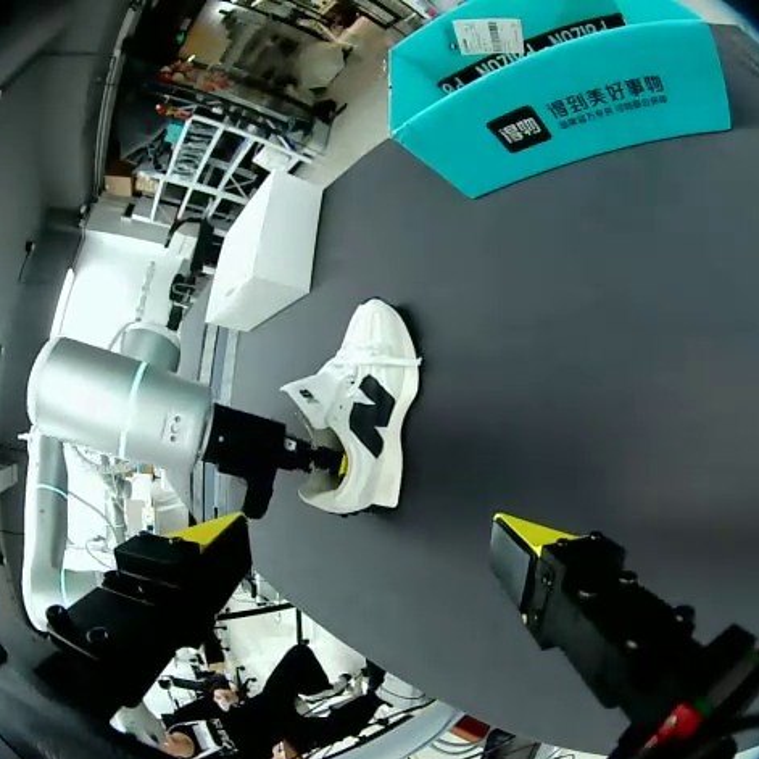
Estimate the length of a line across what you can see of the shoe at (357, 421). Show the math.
Real size: about 23.1 cm
Opposite edges: (345, 334), (370, 507)
Apparent size = sqrt((370 - 345)^2 + (507 - 334)^2) = 175 px
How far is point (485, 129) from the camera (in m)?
0.262
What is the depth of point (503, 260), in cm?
35.4
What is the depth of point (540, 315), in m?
0.315
